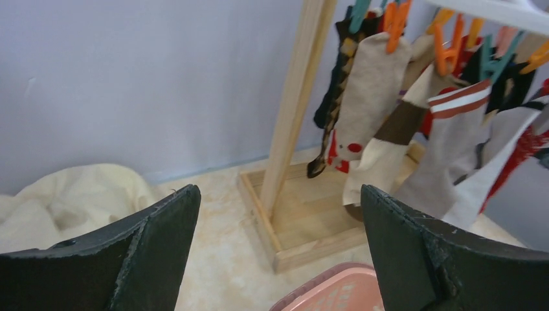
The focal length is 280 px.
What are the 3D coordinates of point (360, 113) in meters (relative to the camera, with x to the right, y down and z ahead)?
(0.115, -0.059, 0.395)

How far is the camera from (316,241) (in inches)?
20.91

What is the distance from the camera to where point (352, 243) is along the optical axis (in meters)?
0.581

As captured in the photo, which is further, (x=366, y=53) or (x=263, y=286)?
(x=263, y=286)

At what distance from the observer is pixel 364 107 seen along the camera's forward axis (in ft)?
1.271

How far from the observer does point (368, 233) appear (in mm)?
134

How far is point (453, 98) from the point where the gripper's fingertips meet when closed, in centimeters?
27.8

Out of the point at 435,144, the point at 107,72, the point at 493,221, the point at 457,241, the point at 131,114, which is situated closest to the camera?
the point at 457,241

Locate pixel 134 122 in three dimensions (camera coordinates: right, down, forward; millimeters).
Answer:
(-295, -68, 569)

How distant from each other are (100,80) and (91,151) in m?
0.153

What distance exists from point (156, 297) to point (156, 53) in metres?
0.511

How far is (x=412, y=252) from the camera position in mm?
91

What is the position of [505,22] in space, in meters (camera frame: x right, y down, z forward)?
(0.212, -0.124, 0.258)

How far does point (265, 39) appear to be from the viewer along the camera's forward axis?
0.600 metres

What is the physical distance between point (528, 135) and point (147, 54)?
23.87 inches

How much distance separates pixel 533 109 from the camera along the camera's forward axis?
0.332 metres

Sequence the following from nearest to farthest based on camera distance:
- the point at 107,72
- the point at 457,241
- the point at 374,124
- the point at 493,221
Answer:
the point at 457,241, the point at 374,124, the point at 107,72, the point at 493,221

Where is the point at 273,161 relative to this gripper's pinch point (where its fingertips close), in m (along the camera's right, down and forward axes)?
(-0.010, -0.010, 0.331)

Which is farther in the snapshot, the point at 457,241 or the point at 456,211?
the point at 456,211

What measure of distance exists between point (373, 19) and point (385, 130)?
15.5 cm

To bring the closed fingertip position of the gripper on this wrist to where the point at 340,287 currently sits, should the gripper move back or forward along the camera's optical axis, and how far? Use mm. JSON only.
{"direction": "forward", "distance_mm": 203}

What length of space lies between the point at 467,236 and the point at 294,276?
0.481 metres

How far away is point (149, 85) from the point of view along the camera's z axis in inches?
21.27

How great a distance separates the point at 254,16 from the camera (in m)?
0.559

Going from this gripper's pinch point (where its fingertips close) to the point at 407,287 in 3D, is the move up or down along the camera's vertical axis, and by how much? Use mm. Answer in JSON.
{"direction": "down", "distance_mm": 26}

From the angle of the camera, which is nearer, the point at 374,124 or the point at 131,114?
the point at 374,124

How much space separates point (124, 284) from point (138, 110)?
1.810 ft
